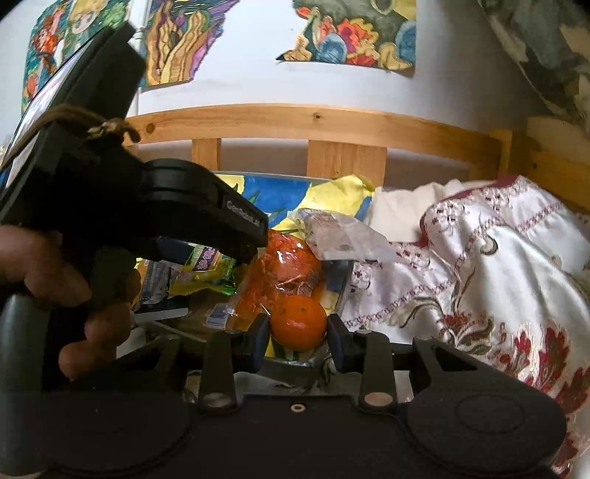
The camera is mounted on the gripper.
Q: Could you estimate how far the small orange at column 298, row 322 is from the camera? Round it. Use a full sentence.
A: The small orange at column 298, row 322 sits 13 cm from the camera.
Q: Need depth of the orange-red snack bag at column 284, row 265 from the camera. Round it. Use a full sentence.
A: In this image, the depth of the orange-red snack bag at column 284, row 265 is roughly 22 cm.
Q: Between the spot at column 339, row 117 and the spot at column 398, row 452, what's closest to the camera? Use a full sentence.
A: For the spot at column 339, row 117 versus the spot at column 398, row 452, closer to the camera is the spot at column 398, row 452.
